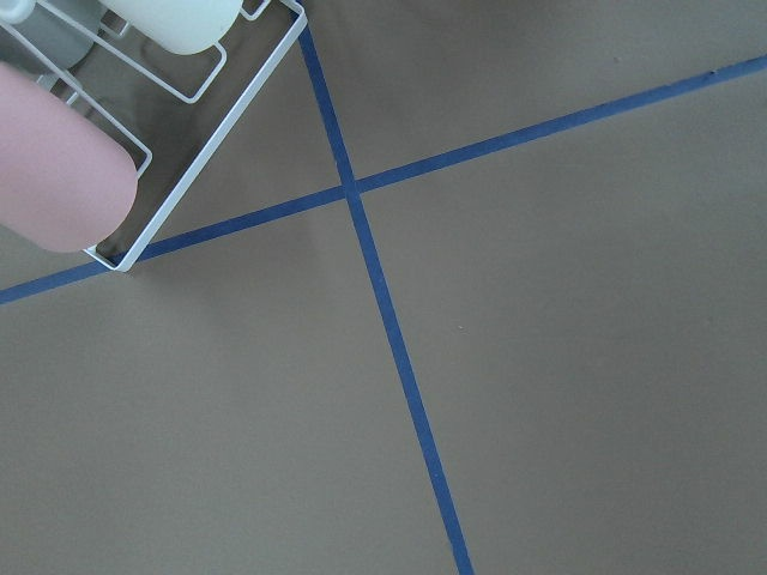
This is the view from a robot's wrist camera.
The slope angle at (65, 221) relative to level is 63 degrees.
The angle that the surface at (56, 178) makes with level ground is 66 degrees.
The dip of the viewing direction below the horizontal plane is 85 degrees.
